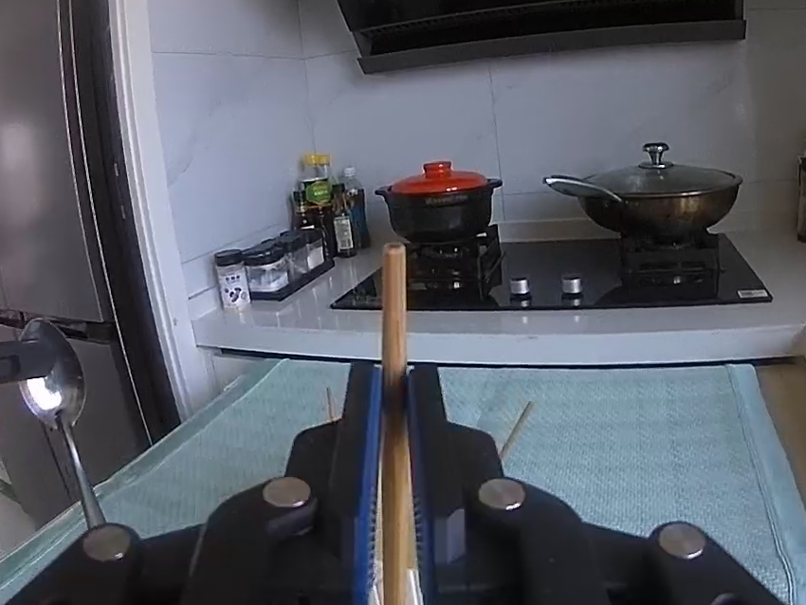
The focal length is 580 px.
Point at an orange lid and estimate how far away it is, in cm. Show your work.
Position in the image: (438, 176)
Edge pixels: (401, 179), (484, 175)
Size in the image = √((484 - 401)² + (179 - 175)²) = 83 px
Actual size ≈ 16.7 cm
Depth = focal length · actual size / size in the image = 580 · 16.7 / 83 = 116.7 cm
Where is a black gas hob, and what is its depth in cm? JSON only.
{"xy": [481, 275], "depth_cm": 109.3}
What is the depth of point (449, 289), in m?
1.07
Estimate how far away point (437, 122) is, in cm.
141.7
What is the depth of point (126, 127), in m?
0.93
